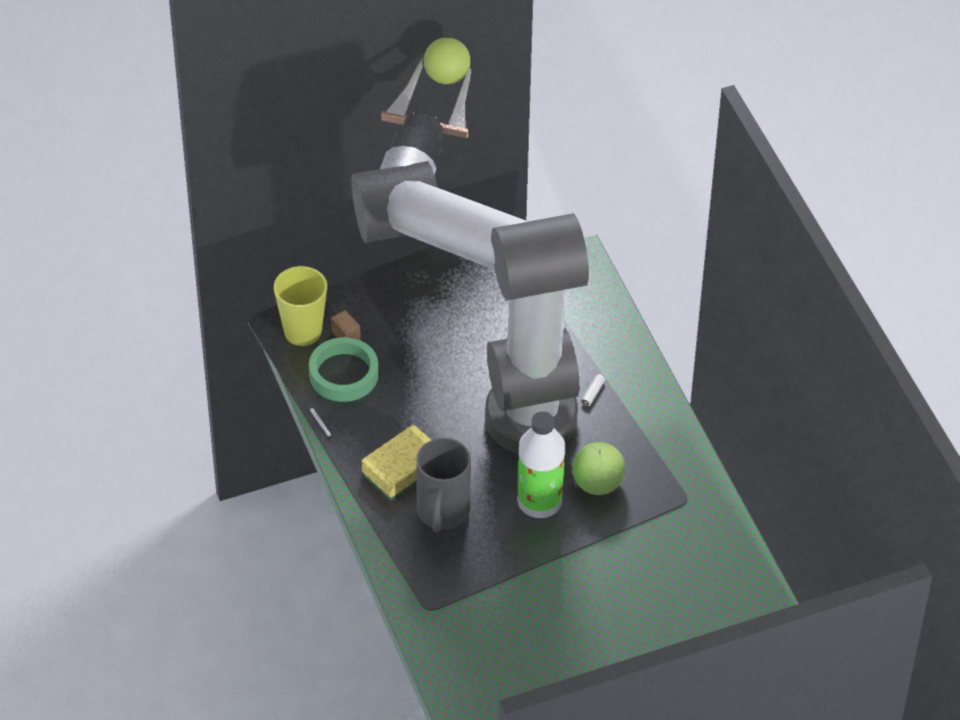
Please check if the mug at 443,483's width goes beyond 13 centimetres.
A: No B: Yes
A: No

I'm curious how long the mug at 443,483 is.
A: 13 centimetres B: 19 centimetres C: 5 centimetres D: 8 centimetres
A: 13 centimetres

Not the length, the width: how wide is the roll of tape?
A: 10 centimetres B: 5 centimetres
A: 10 centimetres

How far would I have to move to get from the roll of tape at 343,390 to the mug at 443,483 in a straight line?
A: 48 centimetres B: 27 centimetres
B: 27 centimetres

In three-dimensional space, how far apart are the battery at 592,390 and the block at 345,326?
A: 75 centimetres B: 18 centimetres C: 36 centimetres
C: 36 centimetres

